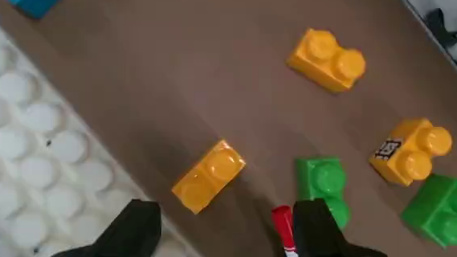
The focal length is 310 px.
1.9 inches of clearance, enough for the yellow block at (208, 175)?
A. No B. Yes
B. Yes
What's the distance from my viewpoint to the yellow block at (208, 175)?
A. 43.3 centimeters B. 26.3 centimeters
B. 26.3 centimeters
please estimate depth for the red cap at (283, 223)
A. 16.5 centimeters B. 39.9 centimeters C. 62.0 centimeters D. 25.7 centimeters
D. 25.7 centimeters
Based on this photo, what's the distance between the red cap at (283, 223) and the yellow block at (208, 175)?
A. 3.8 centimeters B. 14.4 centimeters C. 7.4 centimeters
C. 7.4 centimeters
